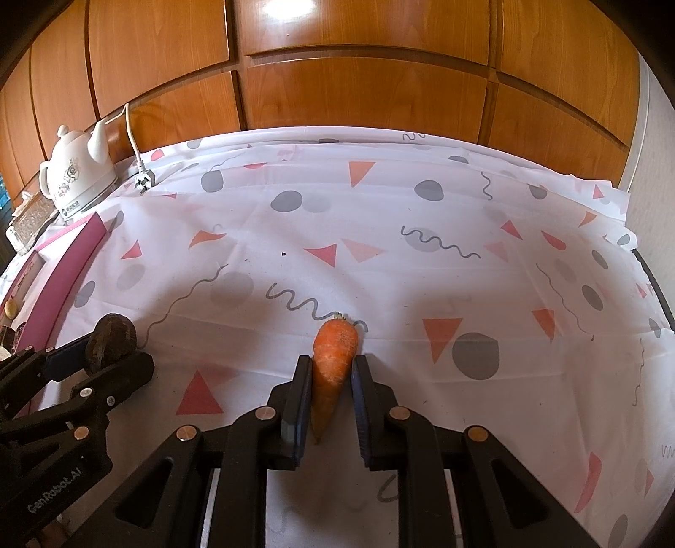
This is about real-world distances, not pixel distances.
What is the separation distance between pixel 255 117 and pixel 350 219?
285mm

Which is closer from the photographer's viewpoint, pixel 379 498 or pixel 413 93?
pixel 379 498

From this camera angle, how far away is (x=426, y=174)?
223 mm

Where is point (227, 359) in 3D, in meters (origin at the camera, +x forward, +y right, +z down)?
(0.124, -0.054, 0.034)

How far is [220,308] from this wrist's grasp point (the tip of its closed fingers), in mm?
76

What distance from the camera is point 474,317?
5.45 inches

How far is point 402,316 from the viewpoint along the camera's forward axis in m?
0.142

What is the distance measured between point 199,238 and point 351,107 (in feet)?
0.937

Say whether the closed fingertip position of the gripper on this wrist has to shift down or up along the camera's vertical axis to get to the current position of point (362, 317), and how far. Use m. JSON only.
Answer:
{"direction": "up", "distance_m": 0.024}

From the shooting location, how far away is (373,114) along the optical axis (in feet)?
1.012

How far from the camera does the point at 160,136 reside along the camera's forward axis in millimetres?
344

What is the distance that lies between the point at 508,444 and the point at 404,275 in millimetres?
120

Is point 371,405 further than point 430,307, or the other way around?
point 430,307

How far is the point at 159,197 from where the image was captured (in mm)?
234

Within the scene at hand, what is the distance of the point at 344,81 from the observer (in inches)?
10.85

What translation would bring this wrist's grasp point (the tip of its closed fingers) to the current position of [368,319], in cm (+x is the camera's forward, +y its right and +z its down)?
(1.2, 1.9, -2.3)

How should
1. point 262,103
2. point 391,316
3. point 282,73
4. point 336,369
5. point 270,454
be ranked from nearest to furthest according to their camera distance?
point 270,454, point 336,369, point 391,316, point 282,73, point 262,103

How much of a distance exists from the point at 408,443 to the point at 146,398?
0.129m

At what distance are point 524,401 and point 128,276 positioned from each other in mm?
288

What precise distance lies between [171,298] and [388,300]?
14.2 centimetres

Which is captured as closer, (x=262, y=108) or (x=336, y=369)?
(x=336, y=369)

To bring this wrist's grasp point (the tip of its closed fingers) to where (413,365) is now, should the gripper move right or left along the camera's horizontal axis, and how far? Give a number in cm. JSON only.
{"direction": "right", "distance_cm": 3.9}

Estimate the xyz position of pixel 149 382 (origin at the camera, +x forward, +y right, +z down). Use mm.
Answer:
(112, -101, 49)

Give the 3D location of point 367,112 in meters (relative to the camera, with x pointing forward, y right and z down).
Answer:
(0.308, 0.052, -0.263)

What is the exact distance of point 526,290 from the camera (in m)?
0.151

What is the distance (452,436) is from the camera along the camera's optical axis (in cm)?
6.9

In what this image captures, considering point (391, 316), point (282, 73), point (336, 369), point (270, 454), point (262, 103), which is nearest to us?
point (270, 454)
